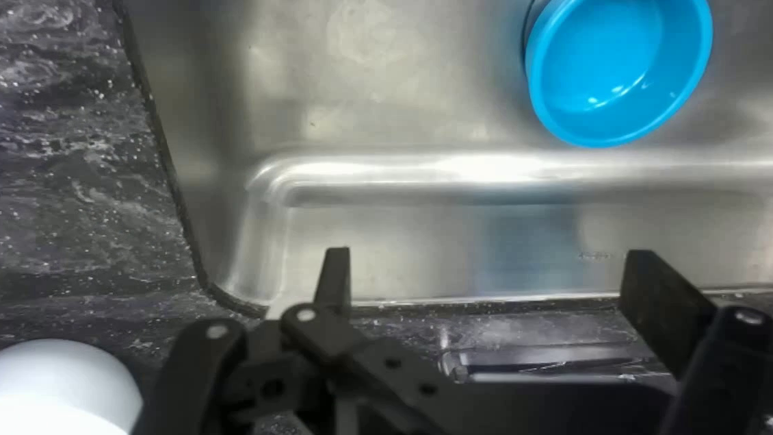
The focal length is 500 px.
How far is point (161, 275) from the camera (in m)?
0.267
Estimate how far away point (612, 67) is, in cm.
36.6
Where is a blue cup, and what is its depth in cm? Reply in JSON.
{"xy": [620, 39], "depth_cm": 35.3}
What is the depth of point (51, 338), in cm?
29.5
